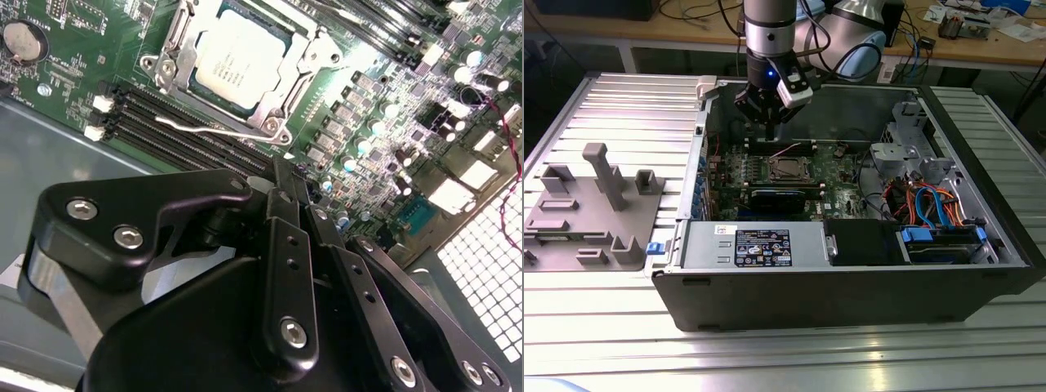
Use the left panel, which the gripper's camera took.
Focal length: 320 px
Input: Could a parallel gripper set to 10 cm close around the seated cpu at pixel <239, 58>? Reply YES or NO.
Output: YES
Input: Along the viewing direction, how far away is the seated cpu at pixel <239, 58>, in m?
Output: 0.179 m
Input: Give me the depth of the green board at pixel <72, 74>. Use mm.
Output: 195 mm
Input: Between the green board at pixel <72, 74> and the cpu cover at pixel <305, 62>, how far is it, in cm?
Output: 14.0 cm
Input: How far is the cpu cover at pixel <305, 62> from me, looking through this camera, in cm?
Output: 18.2 cm
